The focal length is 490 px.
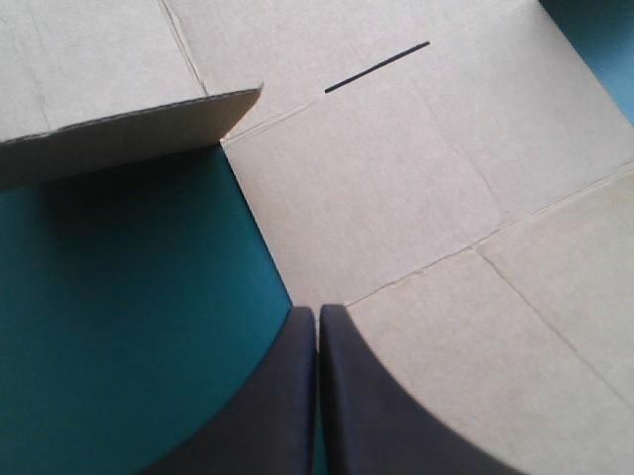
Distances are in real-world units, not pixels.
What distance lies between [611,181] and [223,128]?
0.578ft

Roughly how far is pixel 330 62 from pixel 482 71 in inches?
3.00

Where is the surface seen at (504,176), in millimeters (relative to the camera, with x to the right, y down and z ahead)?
(88, -17, 227)

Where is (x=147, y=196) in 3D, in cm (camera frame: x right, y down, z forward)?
(-8.0, -0.8, 23.9)

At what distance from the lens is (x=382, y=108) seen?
243 millimetres

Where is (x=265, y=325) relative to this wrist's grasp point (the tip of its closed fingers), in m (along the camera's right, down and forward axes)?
(-0.022, 0.018, 0.095)

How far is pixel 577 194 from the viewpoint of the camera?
22.2 cm

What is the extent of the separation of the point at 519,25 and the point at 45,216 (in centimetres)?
25.4

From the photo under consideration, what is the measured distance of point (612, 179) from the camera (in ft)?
0.730

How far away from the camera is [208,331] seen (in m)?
0.216

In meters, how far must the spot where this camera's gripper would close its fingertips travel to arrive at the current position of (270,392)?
0.042

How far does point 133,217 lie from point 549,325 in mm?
192

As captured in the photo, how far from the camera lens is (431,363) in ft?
0.672

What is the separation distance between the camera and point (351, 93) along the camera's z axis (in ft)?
0.812

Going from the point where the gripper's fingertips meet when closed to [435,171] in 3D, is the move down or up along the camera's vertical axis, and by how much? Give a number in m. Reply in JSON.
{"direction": "up", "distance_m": 0.051}

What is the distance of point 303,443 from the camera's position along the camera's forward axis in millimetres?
65

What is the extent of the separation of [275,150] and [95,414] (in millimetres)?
141

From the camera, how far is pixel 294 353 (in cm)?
9.2

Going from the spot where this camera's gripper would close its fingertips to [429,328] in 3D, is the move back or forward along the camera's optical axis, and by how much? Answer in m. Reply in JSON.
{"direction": "forward", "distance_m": 0.089}

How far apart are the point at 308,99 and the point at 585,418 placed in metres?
0.185

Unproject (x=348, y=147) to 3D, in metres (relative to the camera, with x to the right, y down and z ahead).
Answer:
(0.017, -0.032, 0.238)

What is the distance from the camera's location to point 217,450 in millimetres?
63
